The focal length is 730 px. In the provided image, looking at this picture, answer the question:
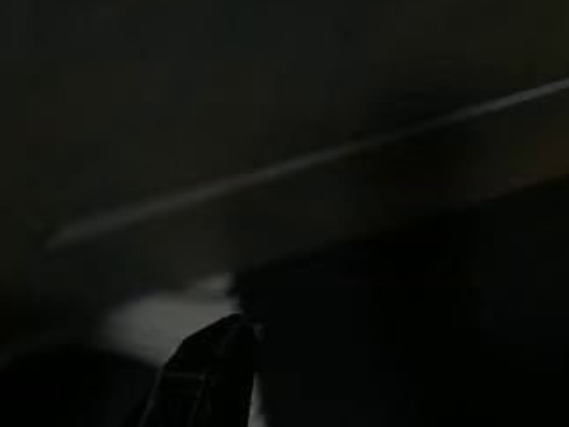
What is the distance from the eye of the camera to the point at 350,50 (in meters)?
0.269

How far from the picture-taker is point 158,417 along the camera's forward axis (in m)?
0.082

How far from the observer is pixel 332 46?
263 millimetres

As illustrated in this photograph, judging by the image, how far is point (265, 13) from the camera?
0.762 ft

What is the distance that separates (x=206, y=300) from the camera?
0.734 meters

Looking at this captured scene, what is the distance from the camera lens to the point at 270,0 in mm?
226

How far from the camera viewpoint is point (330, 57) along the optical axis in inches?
10.71

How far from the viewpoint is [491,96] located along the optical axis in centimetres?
36.0
